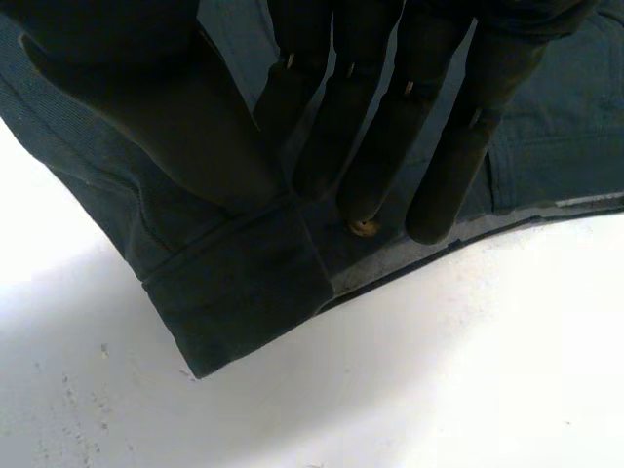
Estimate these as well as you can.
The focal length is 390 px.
Taking the spot at pixel [74, 453] as the reference, the spot at pixel [567, 330] is farther away by 8.0 cm.
Taking the spot at pixel [420, 379] as the reference, the spot at pixel [572, 237] is farther away by 4.5 cm.
Taking the spot at pixel [416, 424] as the reference, the spot at pixel [603, 261] is farther away by 5.4 cm.
The photo places the spot at pixel [588, 413] at a depth of 20.9 cm.
